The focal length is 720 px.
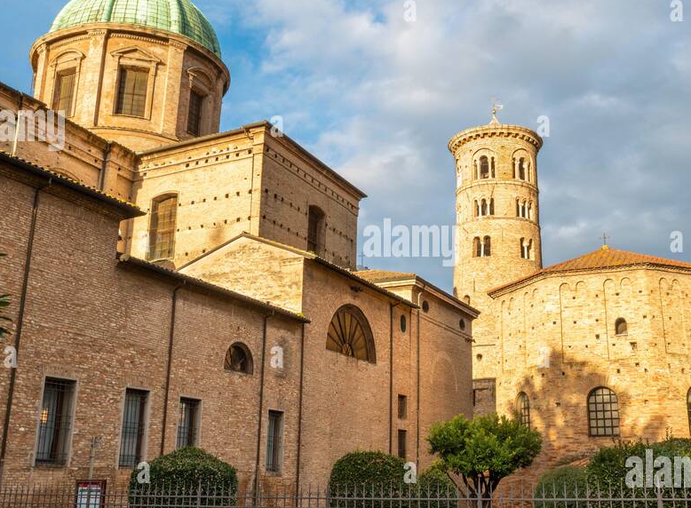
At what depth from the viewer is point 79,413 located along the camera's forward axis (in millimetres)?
13831

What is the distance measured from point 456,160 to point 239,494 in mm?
37276

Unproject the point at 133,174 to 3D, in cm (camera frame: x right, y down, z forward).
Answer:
(-776, -291, 2751)

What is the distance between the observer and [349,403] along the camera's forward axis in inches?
858

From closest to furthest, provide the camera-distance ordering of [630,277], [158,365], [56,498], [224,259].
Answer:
[56,498] < [158,365] < [224,259] < [630,277]

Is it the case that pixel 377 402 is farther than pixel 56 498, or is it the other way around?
pixel 377 402

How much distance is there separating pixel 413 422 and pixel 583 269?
517 inches

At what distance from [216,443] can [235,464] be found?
2.58 ft

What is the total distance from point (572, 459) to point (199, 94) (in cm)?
2266

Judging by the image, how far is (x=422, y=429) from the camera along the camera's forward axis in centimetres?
2565

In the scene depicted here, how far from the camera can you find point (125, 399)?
49.3 feet

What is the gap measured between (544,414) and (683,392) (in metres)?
6.29

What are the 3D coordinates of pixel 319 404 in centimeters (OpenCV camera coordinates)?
(-72, 428, 2033)

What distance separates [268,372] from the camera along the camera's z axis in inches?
734

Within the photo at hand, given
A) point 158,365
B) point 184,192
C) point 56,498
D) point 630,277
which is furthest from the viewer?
point 630,277

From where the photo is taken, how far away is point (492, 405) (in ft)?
118

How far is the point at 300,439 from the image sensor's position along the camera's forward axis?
19.3 metres

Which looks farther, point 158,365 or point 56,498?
point 158,365

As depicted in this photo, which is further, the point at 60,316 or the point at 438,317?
the point at 438,317

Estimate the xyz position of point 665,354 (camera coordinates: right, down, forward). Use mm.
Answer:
(14381, 4522, 30921)

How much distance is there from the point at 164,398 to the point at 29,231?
4.48m

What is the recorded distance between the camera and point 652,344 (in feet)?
102

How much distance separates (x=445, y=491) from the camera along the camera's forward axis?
53.7 feet
